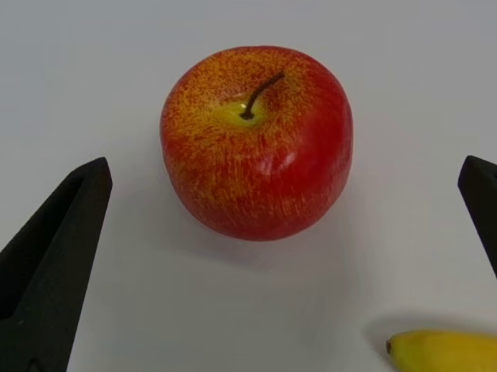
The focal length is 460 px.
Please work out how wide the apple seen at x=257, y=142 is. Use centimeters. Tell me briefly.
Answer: To fit around the apple seen at x=257, y=142, the fingers should spread 7.5 cm.
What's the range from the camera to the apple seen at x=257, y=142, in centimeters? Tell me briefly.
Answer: The apple seen at x=257, y=142 appears at a camera distance of 16.8 cm.
